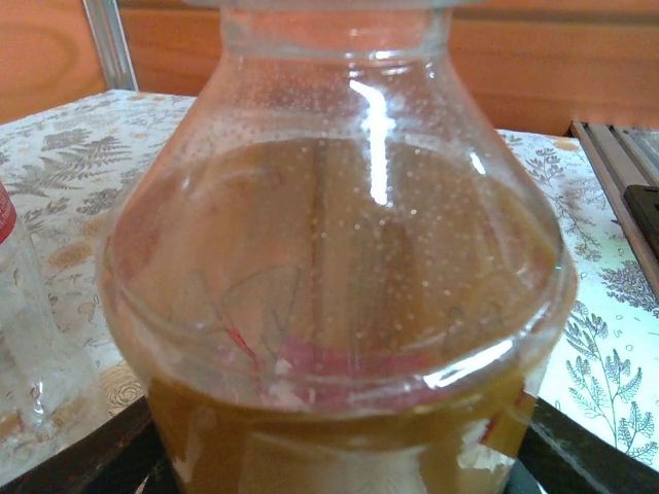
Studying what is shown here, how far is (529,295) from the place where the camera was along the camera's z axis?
24.9 centimetres

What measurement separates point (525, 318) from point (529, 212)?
132 mm

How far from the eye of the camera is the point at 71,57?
633mm

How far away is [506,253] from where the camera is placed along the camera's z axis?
0.277 meters

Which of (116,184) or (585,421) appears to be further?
(116,184)

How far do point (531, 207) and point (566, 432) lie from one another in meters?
0.314

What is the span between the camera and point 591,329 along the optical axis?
22.6 centimetres

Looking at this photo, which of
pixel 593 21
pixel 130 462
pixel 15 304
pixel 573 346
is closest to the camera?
pixel 130 462

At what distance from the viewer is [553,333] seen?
0.224 meters

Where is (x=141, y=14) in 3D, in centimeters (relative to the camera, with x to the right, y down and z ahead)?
(-29.8, -36.6, 62.9)

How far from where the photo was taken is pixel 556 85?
51.2 centimetres

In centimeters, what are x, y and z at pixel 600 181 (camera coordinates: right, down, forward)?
(26.3, -6.3, 38.7)

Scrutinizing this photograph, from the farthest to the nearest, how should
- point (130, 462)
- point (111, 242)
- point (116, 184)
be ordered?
1. point (116, 184)
2. point (111, 242)
3. point (130, 462)

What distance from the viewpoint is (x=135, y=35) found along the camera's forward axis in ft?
2.139

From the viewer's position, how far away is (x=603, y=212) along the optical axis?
0.338m

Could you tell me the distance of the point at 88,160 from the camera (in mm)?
420

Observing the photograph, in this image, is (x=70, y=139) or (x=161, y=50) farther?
(x=161, y=50)

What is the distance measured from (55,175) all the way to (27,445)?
0.996ft

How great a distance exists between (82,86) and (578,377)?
0.784 meters

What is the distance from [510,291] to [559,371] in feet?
0.188

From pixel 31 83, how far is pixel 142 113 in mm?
191

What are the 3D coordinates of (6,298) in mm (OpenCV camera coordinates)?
(-90, 15, 110)

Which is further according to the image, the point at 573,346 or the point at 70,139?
the point at 70,139
